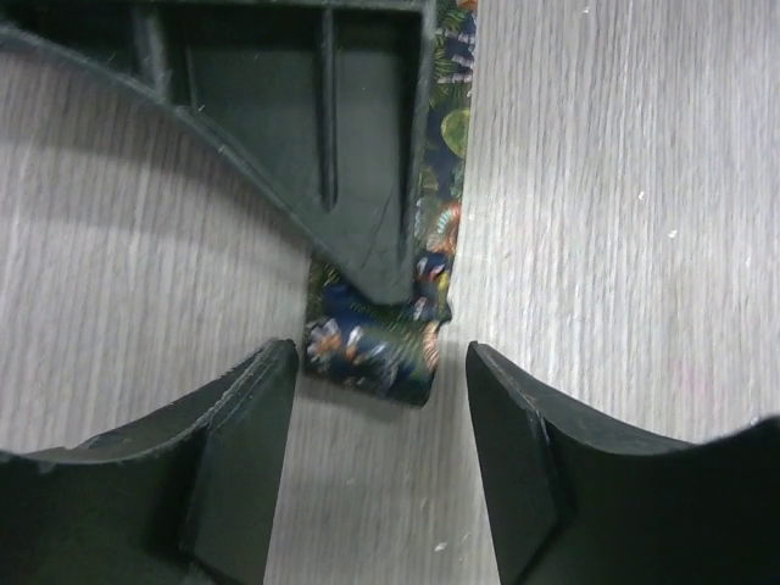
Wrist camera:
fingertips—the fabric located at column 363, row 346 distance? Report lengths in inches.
0.3 inches.
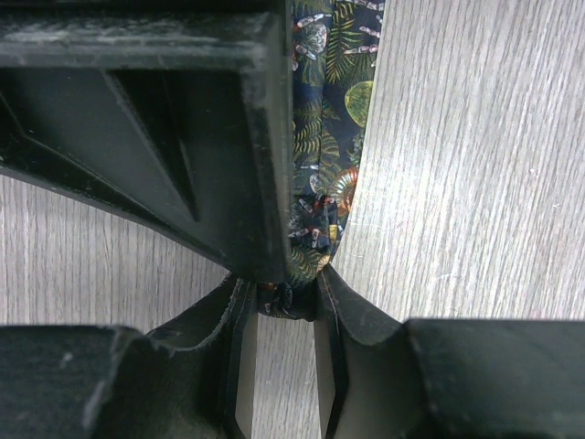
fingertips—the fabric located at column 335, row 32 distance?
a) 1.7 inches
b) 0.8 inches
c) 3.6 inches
c
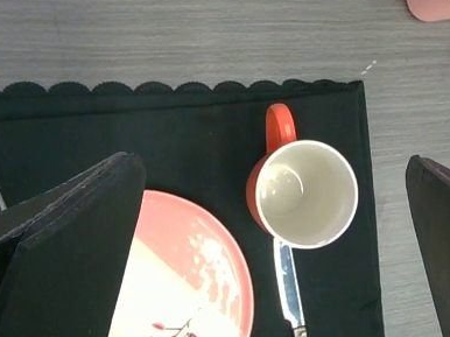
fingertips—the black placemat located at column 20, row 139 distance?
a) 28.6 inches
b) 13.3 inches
b
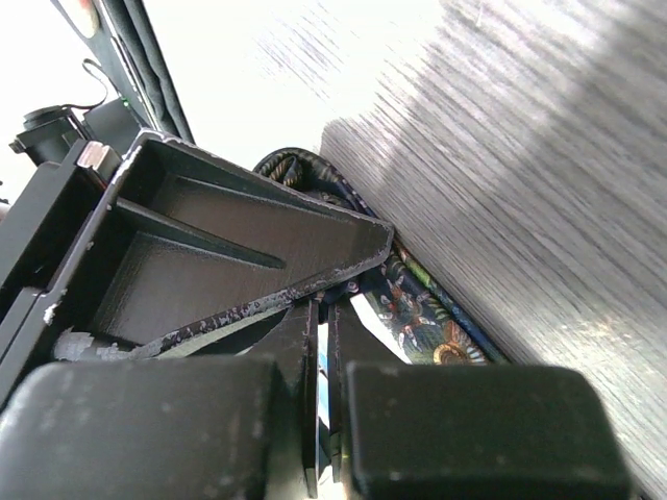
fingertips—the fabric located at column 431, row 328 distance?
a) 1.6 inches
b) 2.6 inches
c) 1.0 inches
a
